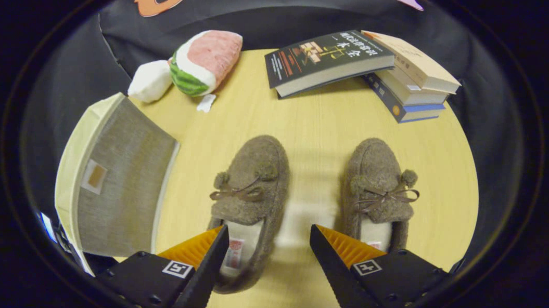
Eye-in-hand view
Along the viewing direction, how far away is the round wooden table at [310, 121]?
Its depth is about 29.3 centimetres.
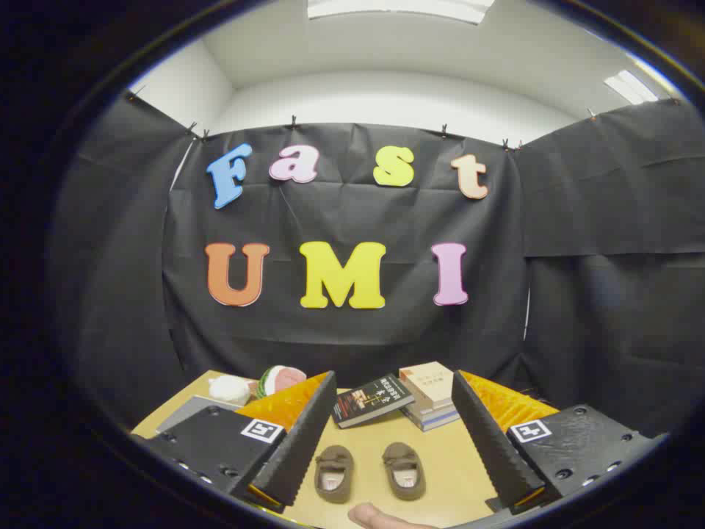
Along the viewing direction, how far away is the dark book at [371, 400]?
Its depth is about 61.9 centimetres.
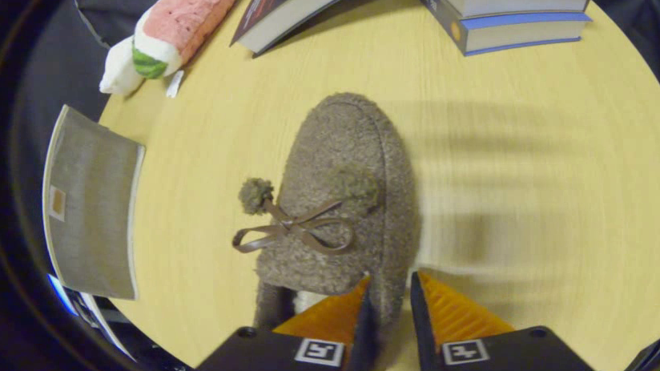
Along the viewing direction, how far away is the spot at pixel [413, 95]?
Its depth is about 20.0 centimetres.
